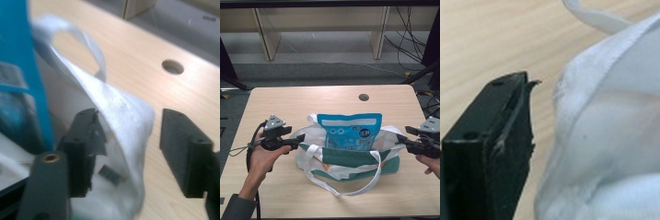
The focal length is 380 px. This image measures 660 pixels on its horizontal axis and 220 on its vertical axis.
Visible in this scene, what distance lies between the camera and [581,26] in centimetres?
33.0

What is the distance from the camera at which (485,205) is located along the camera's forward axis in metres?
0.07

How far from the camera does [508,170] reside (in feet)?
0.28

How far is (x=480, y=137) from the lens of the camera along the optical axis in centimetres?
7.3

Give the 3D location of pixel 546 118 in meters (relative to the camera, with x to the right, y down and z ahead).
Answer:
(-0.001, 0.006, 0.277)

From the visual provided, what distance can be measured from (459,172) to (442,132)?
0.21m

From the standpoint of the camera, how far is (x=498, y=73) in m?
0.30

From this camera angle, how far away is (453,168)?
7.4 cm

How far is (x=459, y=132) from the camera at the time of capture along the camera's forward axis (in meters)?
0.08

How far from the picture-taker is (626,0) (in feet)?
1.15

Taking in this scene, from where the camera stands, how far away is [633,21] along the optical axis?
1.094ft

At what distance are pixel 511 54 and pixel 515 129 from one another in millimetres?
232

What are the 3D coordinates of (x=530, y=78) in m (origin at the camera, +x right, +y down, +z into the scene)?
(-0.014, -0.025, 0.298)

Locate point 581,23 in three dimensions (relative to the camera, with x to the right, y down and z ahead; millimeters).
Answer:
(28, -78, 333)
